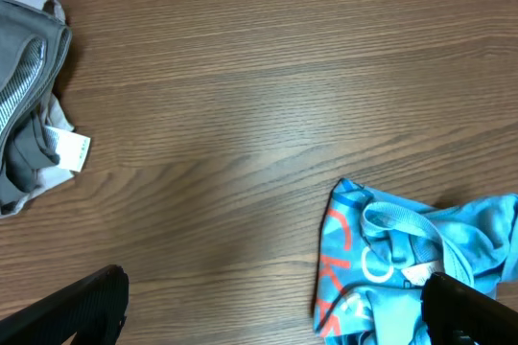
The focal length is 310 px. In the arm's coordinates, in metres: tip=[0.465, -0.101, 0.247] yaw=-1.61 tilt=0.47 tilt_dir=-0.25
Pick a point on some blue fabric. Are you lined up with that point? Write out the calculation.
Blue fabric: at (388, 234)
Spot straight below the gripper: (252, 203)
Error right in the picture ≈ 0.135 m
Error up in the picture ≈ -0.027 m
Picture right, in the arm's axes = (cos(yaw), sin(yaw)) = (cos(-1.61), sin(-1.61)) = (-0.039, -0.999)
Picture up, in the arm's axes = (-sin(yaw), cos(yaw)) = (0.999, -0.039)
Move = error right · picture right + error up · picture up = 0.135 · (-0.039, -0.999) + (-0.027) · (0.999, -0.039) = (-0.032, -0.134) m
Target = tip + move = (0.465, -0.101) + (-0.032, -0.134) = (0.433, -0.235) m
Distance to move = √((-0.032)² + (-0.134)²) = 0.138 m
Lined up (within 0.02 m)? 0.138 ≥ 0.02, so no
